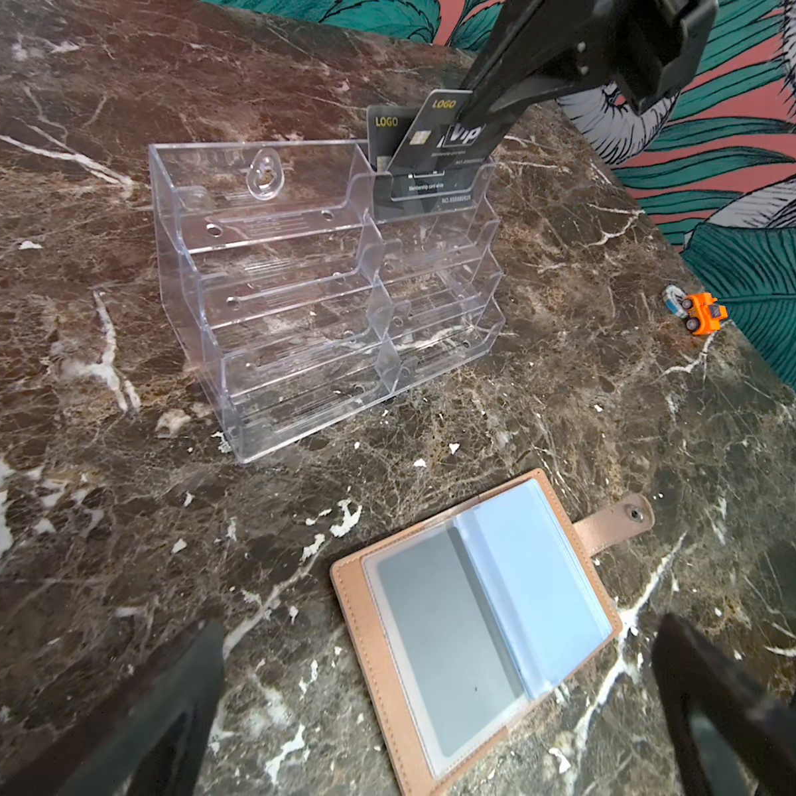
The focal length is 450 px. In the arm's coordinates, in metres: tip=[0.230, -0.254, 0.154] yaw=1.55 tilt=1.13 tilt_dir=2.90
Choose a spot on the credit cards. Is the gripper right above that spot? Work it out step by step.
Credit cards: at (430, 148)
Going straight down, the gripper lands at: (304, 683)
Error right in the image ≈ 0.012 m
Error up in the image ≈ 0.240 m
Image right, in the arm's axes = (cos(yaw), sin(yaw)) = (cos(1.55), sin(1.55)) = (0.021, 1.000)
Image up, in the arm's axes = (-sin(yaw), cos(yaw)) = (-1.000, 0.021)
Move = error right × image right + error up × image up = 0.012 × (0.021, 1.000) + 0.240 × (-1.000, 0.021) = (-0.240, 0.017) m
New position = tip + move = (0.230, -0.254) + (-0.240, 0.017) = (-0.010, -0.237) m
Length of the move = √((-0.240)² + 0.017²) = 0.241 m
Lined up (within 0.02 m)? 0.241 ≥ 0.02, so no
